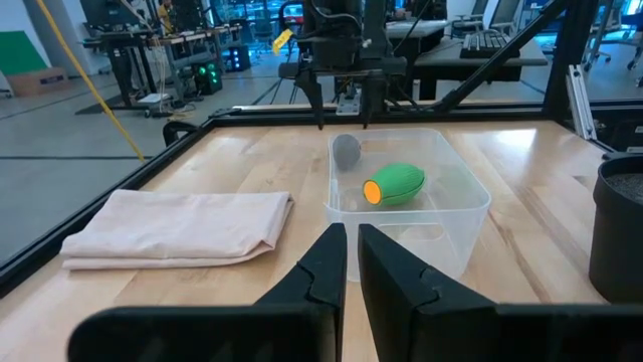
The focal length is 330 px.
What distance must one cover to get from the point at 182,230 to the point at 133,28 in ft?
13.650

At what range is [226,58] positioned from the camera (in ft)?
16.003

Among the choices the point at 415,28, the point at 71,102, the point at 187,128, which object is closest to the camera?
the point at 187,128

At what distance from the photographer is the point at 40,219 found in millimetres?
1901

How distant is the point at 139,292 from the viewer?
302mm

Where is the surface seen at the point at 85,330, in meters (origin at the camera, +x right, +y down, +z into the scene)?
(-0.026, 0.016, 0.035)

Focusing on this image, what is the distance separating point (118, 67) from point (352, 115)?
12.857ft

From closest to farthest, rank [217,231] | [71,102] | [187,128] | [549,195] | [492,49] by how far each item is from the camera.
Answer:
[217,231] → [549,195] → [187,128] → [492,49] → [71,102]

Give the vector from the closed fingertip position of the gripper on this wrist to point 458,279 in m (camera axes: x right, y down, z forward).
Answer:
(0.112, 0.067, 0.185)

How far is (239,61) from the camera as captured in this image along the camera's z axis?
4966 mm

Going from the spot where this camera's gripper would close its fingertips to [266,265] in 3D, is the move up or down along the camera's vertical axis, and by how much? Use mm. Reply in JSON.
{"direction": "down", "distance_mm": 63}

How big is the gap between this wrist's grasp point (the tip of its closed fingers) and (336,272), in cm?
3.9

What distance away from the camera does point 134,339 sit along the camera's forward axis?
3.6 cm

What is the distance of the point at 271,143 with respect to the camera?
2.047 ft

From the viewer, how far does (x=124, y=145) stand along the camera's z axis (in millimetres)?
2946

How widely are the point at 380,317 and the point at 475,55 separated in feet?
3.322

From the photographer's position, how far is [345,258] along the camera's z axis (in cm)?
8.0

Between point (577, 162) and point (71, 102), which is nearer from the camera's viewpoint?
point (577, 162)

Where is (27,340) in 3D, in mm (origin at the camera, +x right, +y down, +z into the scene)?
(-242, 127, 263)

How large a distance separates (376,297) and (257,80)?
492.3cm

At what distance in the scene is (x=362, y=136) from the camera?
1.401ft

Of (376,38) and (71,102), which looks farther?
(71,102)

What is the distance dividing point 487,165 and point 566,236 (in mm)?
177

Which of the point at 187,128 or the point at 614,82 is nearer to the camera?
the point at 187,128

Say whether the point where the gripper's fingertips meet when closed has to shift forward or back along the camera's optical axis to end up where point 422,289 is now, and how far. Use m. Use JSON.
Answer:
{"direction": "back", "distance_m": 0.046}

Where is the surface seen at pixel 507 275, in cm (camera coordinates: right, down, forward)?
(16.7, 8.2, 29.4)

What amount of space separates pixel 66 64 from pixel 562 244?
6804 millimetres
